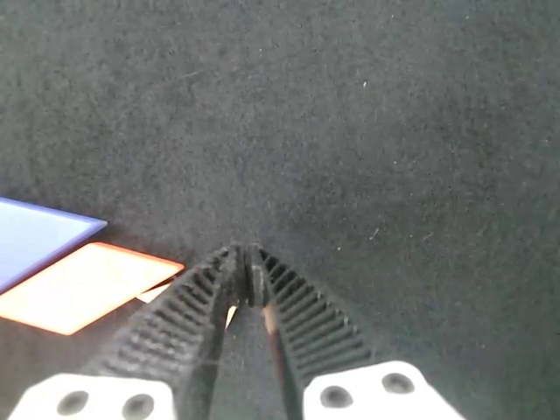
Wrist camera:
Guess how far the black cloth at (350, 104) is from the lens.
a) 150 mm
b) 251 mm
a) 150 mm
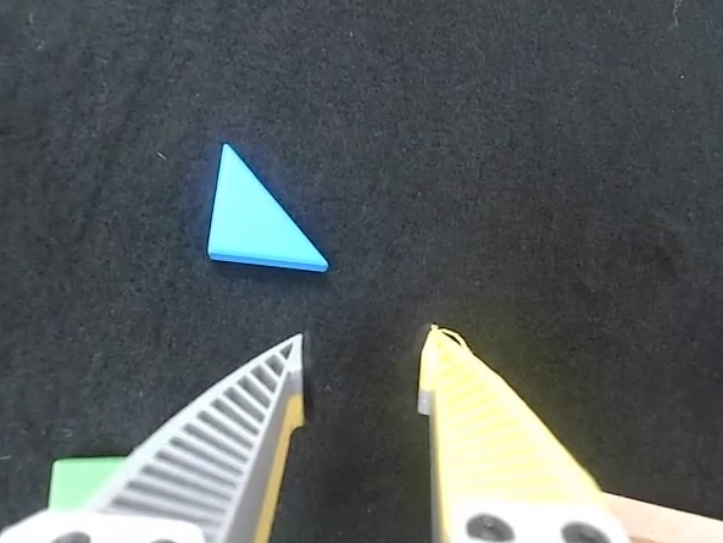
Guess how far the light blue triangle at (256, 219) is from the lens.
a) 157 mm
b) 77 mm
a) 157 mm
